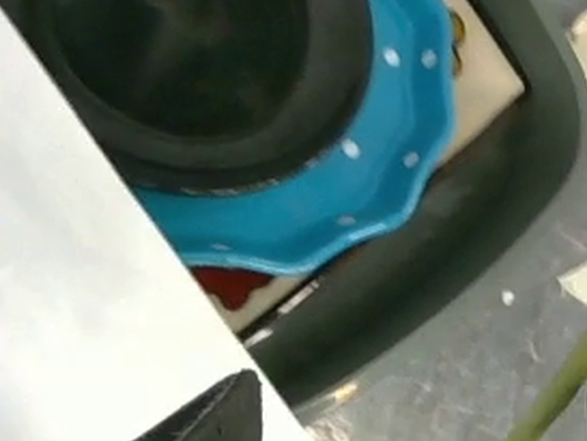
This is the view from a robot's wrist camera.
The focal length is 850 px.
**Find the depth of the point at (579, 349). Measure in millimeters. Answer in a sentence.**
Measured from the camera, the point at (579, 349) is 422 millimeters away.

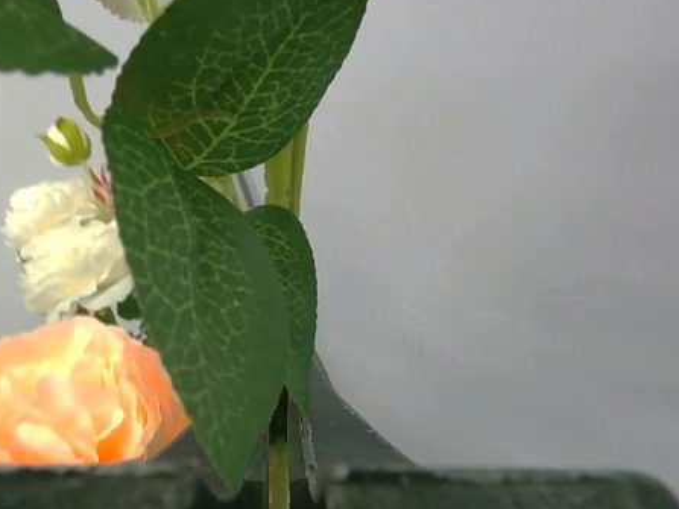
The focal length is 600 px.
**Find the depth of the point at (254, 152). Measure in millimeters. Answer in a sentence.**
Measured from the camera, the point at (254, 152) is 99 millimeters away.

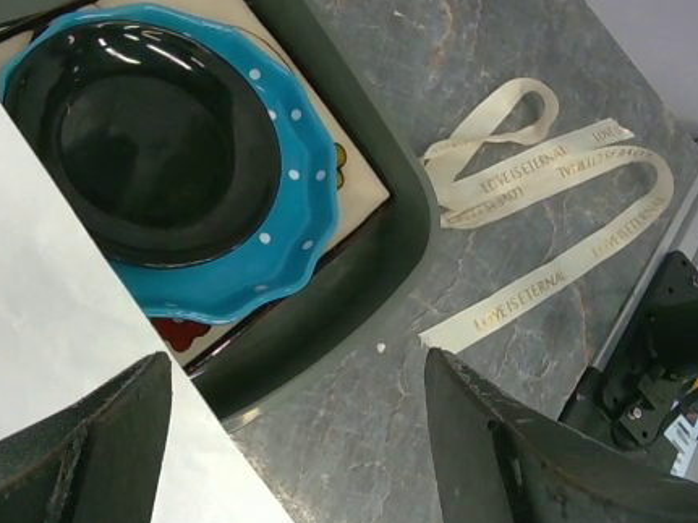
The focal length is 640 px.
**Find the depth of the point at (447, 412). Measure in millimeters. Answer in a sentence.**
Measured from the camera, the point at (447, 412) is 127 millimeters away.

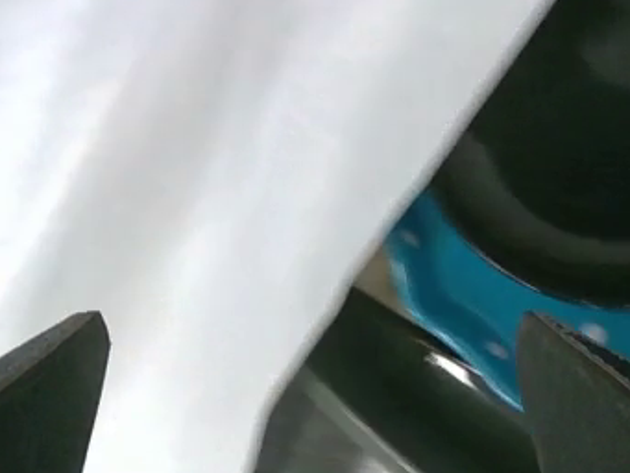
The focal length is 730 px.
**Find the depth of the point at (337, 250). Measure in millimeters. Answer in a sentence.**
Measured from the camera, the point at (337, 250) is 275 millimeters away.

